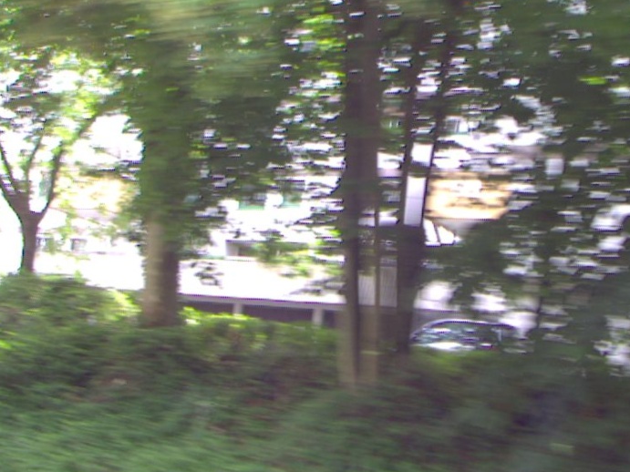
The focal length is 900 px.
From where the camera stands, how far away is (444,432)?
6763mm

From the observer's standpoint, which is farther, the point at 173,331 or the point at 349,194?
the point at 173,331

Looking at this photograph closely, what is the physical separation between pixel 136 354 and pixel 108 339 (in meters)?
0.57

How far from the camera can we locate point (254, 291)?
26.1 meters

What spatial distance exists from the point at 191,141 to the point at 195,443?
3.23 metres

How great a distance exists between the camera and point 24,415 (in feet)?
27.7

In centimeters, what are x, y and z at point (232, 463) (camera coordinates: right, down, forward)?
(-69, 182, 737)

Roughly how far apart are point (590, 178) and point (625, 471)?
2654 millimetres

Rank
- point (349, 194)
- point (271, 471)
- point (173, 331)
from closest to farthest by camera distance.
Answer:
point (271, 471)
point (349, 194)
point (173, 331)

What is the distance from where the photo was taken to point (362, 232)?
7.87 meters

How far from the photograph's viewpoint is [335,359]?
9839 millimetres

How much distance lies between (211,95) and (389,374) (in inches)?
171

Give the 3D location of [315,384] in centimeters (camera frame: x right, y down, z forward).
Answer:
(1, 149, 926)

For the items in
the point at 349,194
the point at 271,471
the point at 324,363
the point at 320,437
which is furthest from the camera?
the point at 324,363

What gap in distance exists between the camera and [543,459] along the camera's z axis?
6163 millimetres

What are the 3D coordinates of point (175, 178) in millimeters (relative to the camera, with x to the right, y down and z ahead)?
(-1443, -561, 9628)

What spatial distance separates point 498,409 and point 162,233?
16.3ft

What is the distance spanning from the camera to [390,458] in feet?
23.6

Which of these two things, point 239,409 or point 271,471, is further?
point 239,409

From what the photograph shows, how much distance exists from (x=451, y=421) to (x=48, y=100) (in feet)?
15.3

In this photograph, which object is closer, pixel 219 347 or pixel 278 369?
pixel 278 369

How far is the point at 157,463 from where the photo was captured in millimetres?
7307

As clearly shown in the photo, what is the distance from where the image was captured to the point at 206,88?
3.99 meters
